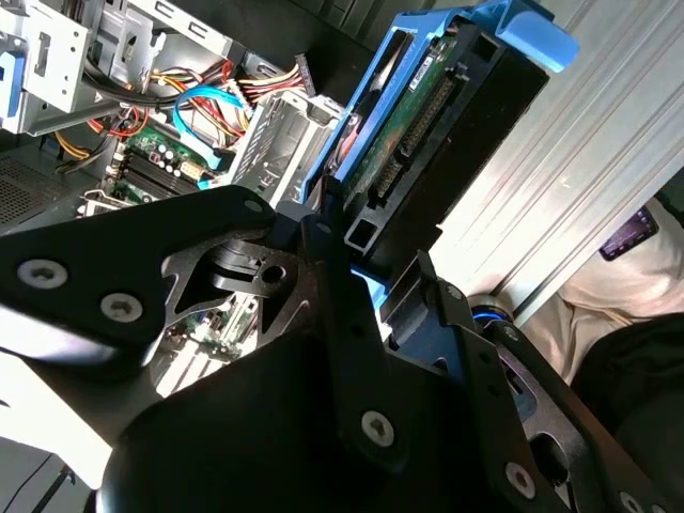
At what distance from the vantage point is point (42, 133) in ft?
1.05

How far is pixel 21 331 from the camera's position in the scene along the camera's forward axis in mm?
61

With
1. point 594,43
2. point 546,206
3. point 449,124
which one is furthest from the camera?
point 546,206

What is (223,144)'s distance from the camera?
0.43 meters

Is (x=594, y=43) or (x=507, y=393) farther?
(x=594, y=43)

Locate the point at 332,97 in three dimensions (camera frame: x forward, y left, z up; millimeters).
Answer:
(256, 5, 95)

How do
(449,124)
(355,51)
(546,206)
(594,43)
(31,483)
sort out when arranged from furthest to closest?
(31,483) > (546,206) > (594,43) > (355,51) > (449,124)

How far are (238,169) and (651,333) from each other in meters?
0.73

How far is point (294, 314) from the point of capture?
3.93 inches

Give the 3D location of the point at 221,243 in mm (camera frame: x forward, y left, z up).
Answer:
(99, 28, 3)

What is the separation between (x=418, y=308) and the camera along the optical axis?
12.8 cm

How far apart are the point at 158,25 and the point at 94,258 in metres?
0.37

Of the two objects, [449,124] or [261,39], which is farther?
[261,39]

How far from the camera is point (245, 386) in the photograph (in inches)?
2.71

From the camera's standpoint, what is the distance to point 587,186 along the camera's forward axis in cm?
43.1

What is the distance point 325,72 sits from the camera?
0.25 m

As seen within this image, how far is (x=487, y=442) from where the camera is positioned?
0.245 ft

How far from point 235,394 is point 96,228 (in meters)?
0.04

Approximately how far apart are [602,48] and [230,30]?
0.33 m

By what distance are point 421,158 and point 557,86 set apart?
0.34m

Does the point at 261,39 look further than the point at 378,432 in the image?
Yes

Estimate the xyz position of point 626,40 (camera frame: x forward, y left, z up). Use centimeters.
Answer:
(36.7, -25.1, 18.8)

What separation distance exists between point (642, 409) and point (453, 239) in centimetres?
45.5
